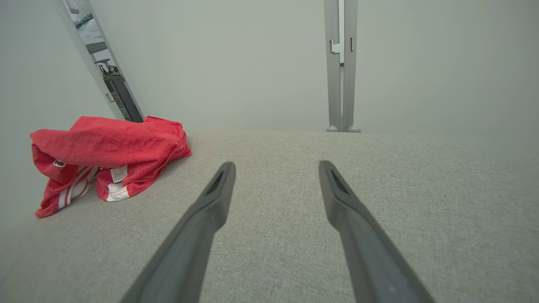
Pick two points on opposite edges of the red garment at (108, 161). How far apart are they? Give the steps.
True span ≈ 13.9 cm
Edge pixels: (98, 117), (117, 200)
Apparent span = sqrt((117 - 98)^2 + (200 - 117)^2) = 85 px
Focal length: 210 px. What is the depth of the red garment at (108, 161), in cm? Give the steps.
Depth = focal length * true span / apparent span = 210 * 13.9 / 85 = 34.3 cm
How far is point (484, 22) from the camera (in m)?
0.420
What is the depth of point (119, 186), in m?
0.336
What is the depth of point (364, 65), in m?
0.566
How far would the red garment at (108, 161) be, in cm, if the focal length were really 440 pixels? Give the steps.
Depth = focal length * true span / apparent span = 440 * 13.9 / 85 = 72.0 cm
